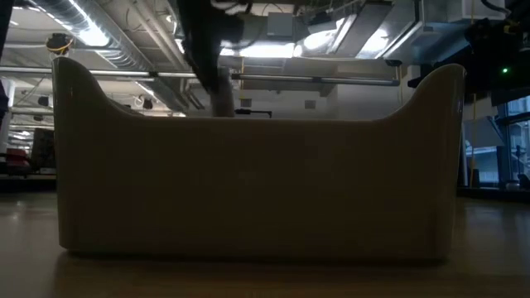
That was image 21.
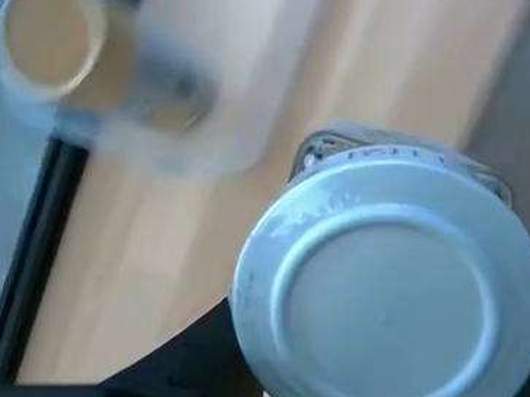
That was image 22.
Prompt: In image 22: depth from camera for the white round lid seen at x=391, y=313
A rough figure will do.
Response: Approx. 67 millimeters

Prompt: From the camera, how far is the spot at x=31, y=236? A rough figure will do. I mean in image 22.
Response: Approx. 362 millimeters

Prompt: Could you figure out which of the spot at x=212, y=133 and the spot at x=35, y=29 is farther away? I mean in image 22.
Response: The spot at x=212, y=133

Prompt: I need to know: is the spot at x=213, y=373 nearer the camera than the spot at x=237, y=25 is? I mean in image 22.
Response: Yes

